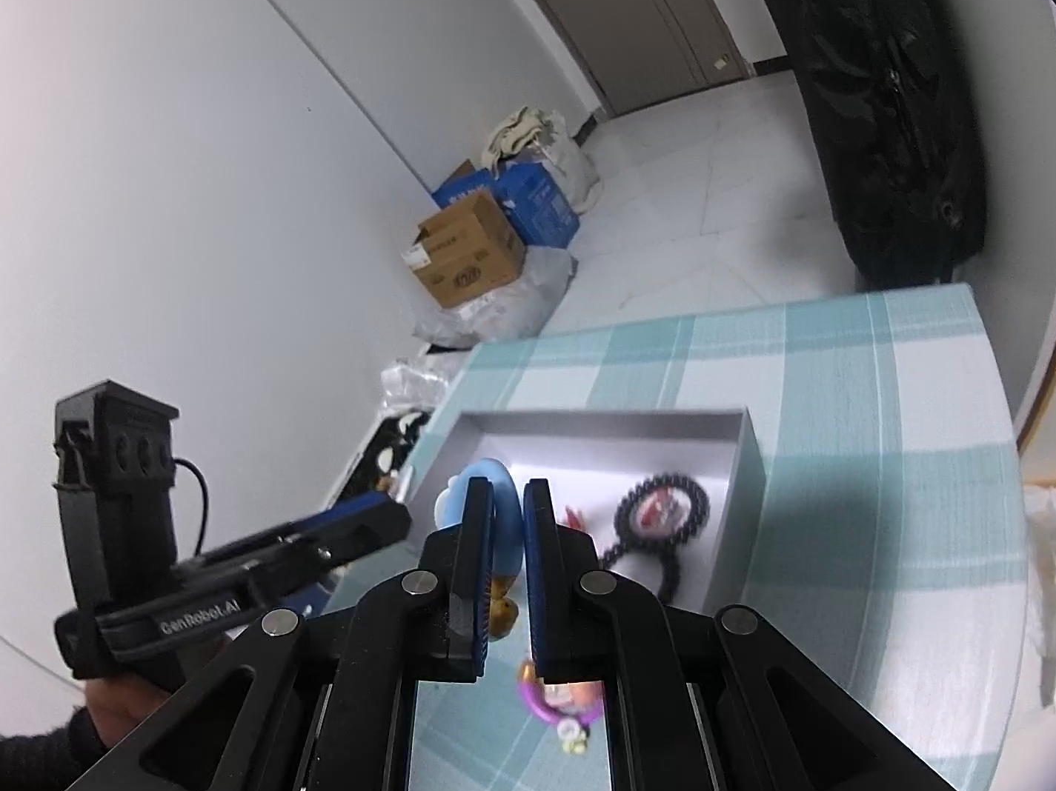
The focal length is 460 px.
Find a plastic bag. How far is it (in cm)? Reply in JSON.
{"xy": [512, 311], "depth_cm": 114.3}
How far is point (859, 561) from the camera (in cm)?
14.7
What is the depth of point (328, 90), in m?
1.09
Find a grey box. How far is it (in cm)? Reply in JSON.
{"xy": [590, 455], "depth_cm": 26.3}
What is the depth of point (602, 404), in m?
0.32
